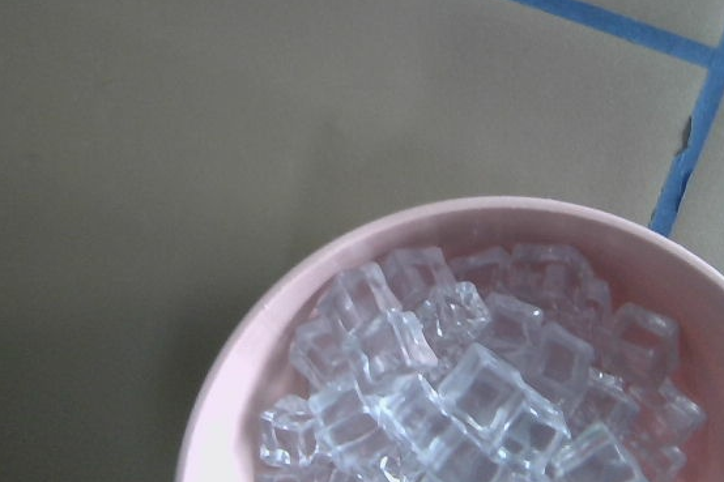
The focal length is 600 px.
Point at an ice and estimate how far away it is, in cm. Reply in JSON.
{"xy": [288, 423], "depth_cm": 23.0}
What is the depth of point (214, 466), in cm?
20.8
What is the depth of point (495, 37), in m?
0.284
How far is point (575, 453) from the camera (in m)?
0.216
